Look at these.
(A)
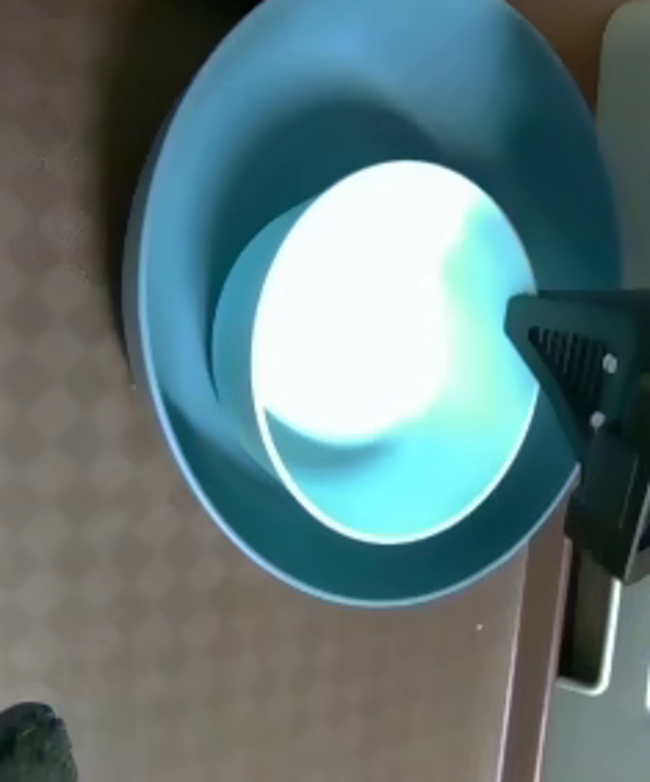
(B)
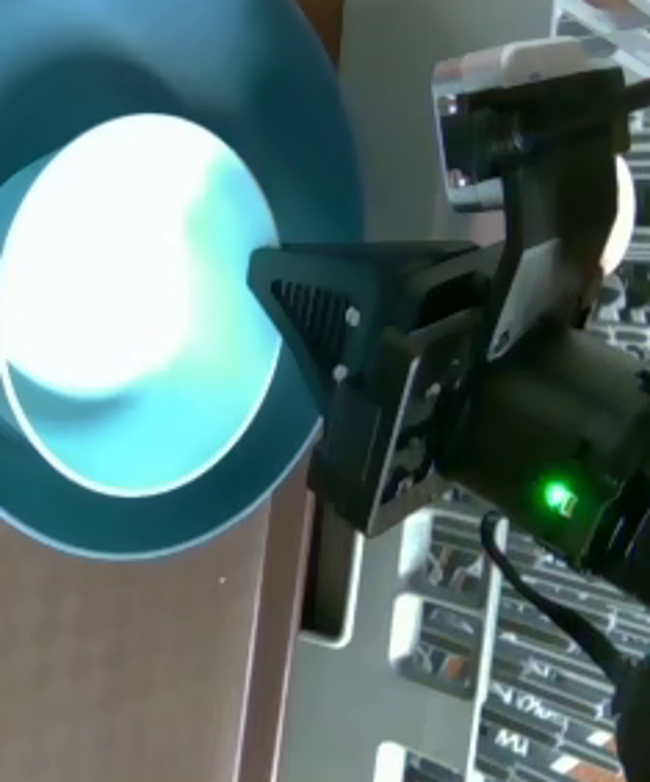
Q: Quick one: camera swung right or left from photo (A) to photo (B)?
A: right
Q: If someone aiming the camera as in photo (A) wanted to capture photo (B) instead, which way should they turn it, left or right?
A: right
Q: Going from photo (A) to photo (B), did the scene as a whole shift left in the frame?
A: yes
